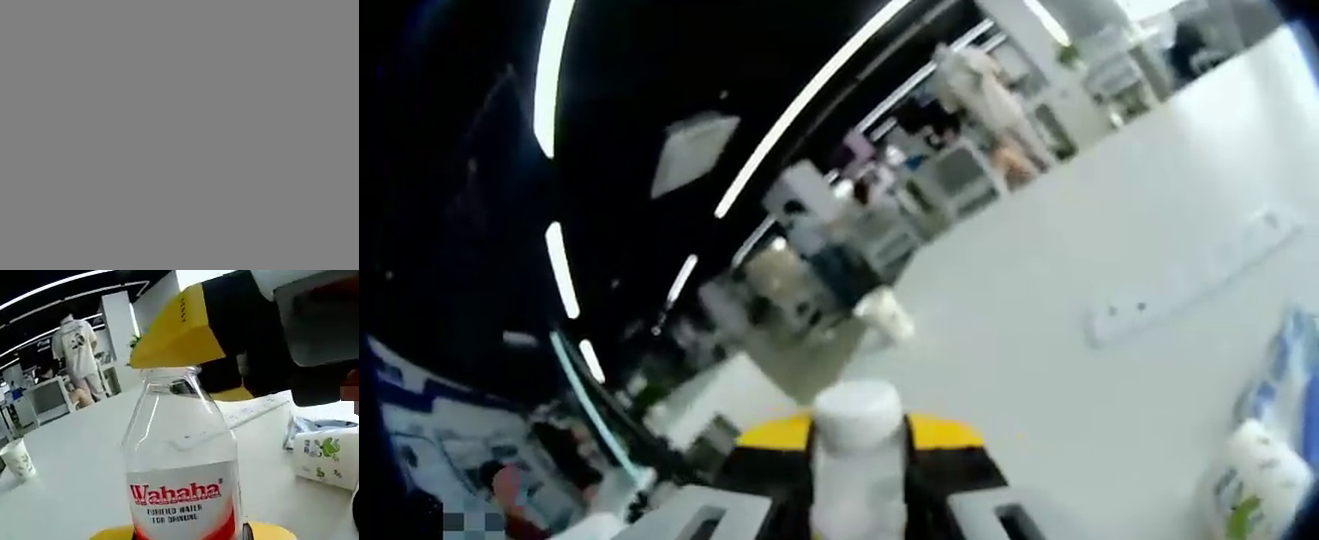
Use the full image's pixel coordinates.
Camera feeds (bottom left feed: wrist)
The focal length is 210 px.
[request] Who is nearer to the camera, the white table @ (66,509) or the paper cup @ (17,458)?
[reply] Closer: the white table
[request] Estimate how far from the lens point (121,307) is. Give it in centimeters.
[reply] Maybe 498.0 cm.
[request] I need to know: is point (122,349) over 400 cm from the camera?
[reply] yes
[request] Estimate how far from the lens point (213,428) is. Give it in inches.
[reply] Point (213,428) sits about 3.3 in away.
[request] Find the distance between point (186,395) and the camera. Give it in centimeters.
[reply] Depth: 9.0 cm.
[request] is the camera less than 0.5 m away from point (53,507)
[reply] yes
